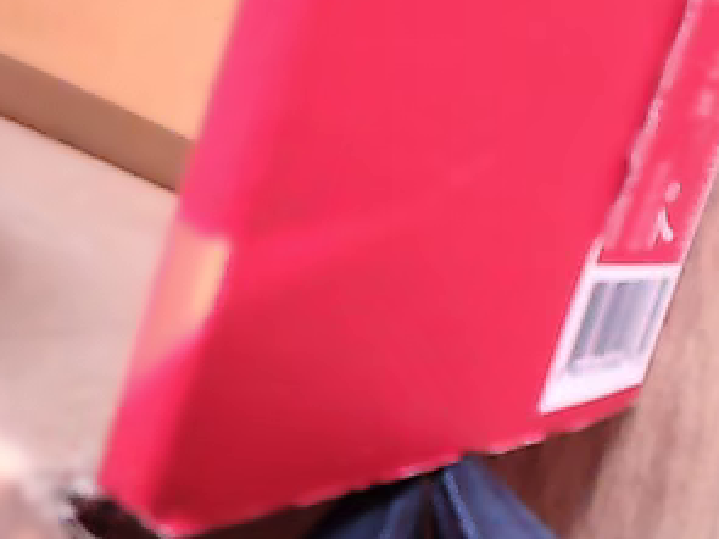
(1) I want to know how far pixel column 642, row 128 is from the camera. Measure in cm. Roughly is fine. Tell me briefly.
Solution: The distance between the lens and pixel column 642, row 128 is 13cm.
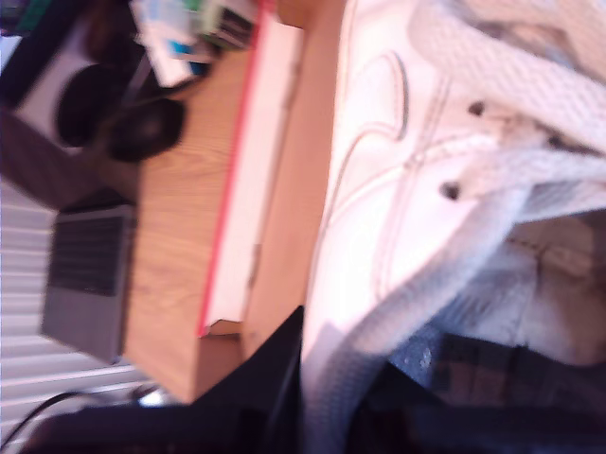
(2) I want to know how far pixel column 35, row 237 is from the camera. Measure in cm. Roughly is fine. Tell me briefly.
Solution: The distance between the lens and pixel column 35, row 237 is 82cm.
